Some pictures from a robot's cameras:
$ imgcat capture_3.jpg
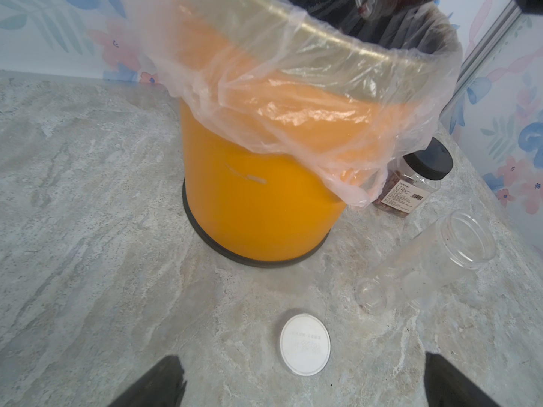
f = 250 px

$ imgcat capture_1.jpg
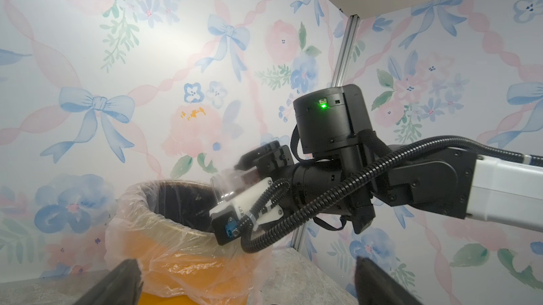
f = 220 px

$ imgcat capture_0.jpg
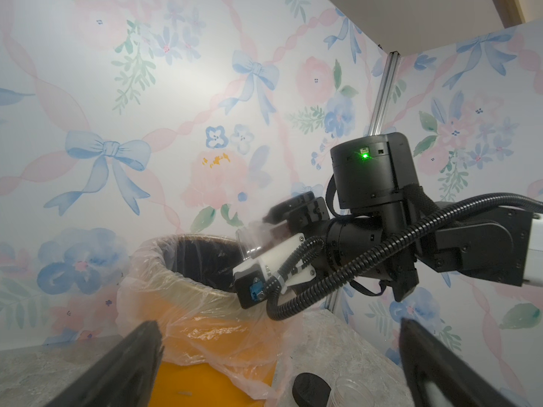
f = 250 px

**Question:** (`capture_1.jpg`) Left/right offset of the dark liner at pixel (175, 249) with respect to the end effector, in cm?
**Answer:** 8.8 cm to the left

